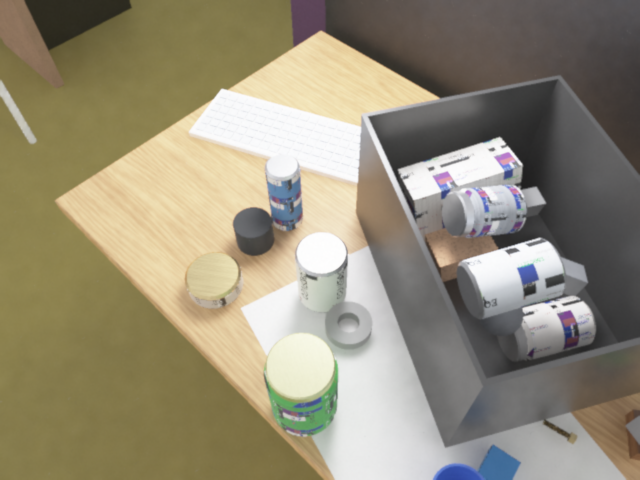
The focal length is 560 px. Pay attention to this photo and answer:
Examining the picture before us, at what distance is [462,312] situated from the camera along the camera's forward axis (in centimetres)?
83.3

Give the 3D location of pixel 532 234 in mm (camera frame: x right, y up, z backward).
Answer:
(346, 9, -913)

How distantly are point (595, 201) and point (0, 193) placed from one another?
81.04 inches

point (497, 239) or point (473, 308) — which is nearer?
point (473, 308)

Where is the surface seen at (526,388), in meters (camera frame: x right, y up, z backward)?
(0.218, -0.157, -0.592)

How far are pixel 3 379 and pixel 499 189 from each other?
1577mm

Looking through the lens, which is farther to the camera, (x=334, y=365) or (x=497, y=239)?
(x=497, y=239)

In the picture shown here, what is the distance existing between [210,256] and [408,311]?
1.031ft

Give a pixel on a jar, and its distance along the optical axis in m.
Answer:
[302, 383], 0.634 m

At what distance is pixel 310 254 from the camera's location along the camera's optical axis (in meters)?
0.768

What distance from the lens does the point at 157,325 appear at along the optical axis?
1770 mm

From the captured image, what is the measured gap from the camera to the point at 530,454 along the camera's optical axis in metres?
0.718

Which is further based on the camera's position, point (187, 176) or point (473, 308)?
point (187, 176)

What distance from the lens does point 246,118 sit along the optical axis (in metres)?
1.060

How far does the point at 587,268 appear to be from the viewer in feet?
2.740

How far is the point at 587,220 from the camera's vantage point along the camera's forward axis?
0.810 m

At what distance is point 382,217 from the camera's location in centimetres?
77.9

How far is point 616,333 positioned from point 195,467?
3.793ft
